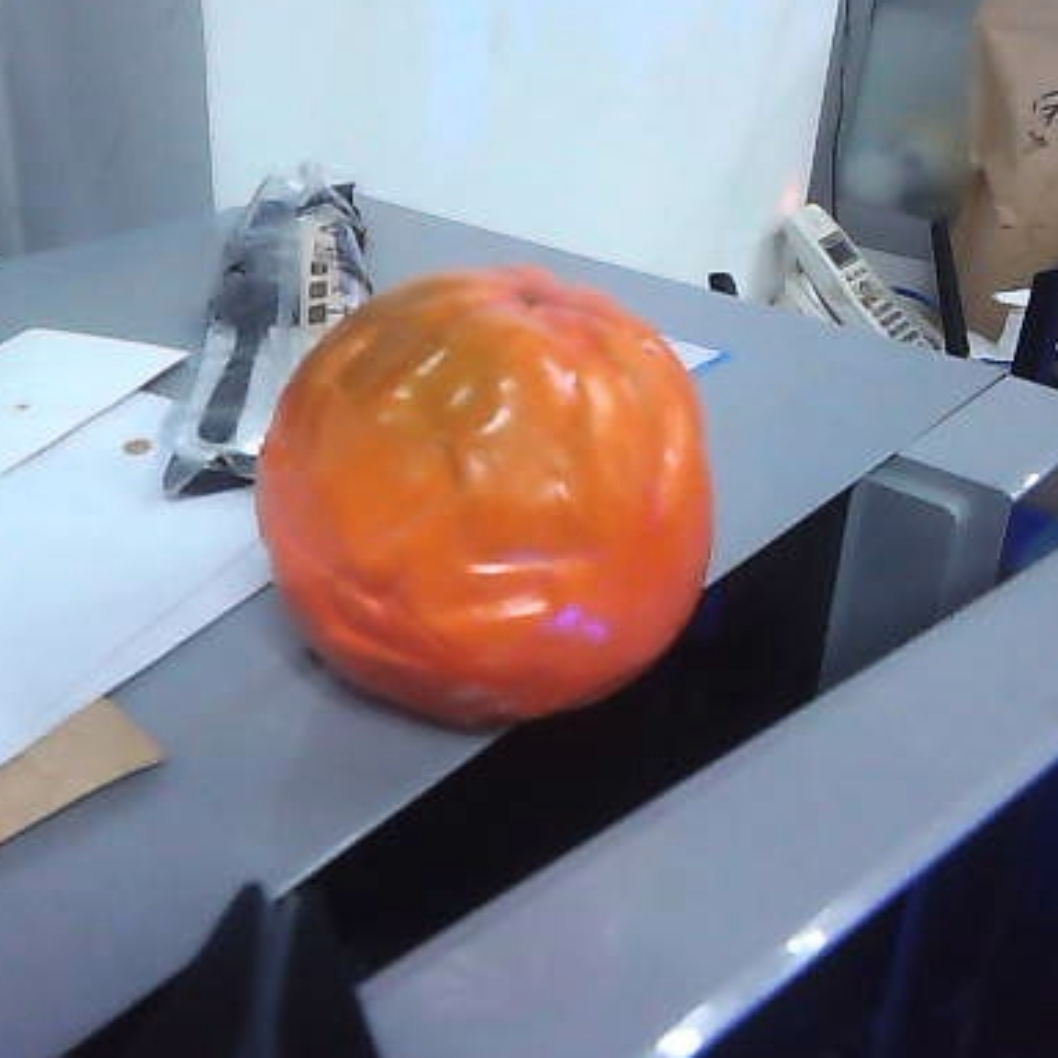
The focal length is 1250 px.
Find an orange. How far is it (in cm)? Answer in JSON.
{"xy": [489, 491], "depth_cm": 18.3}
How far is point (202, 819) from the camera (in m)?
0.199
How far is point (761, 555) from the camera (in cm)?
28.3
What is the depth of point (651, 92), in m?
0.829
